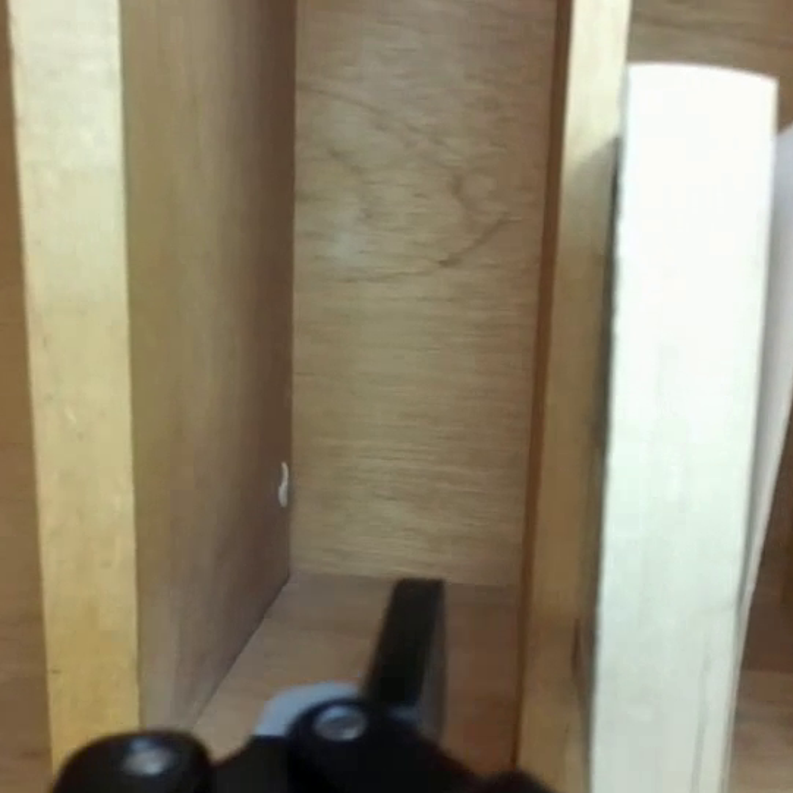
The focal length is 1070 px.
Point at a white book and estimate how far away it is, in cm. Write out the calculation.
Location: (683, 458)
Endpoints: (605, 459), (753, 467)
Apparent size = √((753 - 605)² + (467 - 459)²) = 148 px
True size ≈ 2.2 cm
Depth = focal length × true size / apparent size = 1070 × 2.2 / 148 = 15.9 cm
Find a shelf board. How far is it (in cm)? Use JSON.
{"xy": [588, 238], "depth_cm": 18.6}
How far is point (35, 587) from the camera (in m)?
0.336
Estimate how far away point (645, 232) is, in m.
0.148
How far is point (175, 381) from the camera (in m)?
0.212
